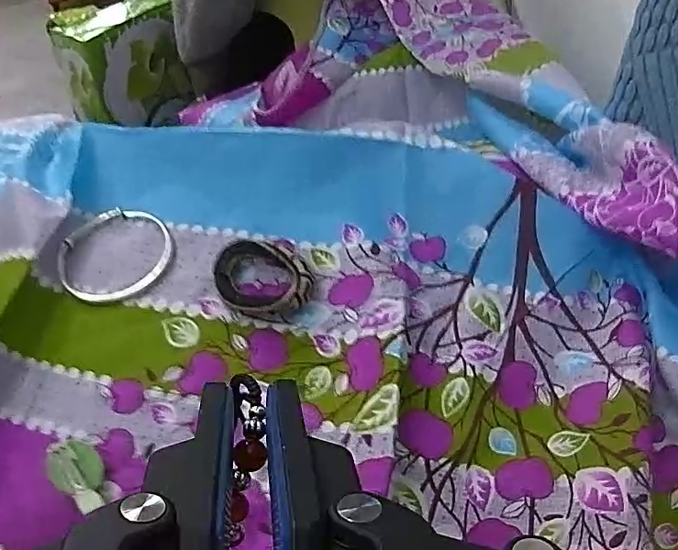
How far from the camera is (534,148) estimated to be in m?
0.34

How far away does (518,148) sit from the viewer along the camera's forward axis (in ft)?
1.14

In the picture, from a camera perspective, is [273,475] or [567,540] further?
[567,540]

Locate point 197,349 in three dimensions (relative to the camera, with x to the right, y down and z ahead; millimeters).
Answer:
(-67, 36, 261)

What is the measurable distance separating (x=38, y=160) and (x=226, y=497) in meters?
0.33

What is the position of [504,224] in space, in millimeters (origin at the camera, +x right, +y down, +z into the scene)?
(90, -27, 296)

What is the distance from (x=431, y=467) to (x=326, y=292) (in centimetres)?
10.4

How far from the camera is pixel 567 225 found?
287 mm

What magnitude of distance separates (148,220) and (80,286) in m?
0.06

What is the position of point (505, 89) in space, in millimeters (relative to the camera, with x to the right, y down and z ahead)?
(117, -123, 358)

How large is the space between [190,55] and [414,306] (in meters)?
0.50

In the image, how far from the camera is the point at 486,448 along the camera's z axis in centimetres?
23.1

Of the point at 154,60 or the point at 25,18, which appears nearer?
the point at 154,60

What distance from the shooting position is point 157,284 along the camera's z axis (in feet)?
0.93

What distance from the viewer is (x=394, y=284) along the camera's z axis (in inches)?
10.76

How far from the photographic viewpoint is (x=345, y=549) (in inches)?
3.01

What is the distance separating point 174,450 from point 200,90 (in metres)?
0.71

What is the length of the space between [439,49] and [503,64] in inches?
2.90

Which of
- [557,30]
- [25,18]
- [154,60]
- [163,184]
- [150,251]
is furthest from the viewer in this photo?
[25,18]

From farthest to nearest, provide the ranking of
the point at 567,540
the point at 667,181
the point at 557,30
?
the point at 557,30
the point at 667,181
the point at 567,540

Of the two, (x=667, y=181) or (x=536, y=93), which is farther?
(x=536, y=93)

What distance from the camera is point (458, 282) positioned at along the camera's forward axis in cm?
29.1

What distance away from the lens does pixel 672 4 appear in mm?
234
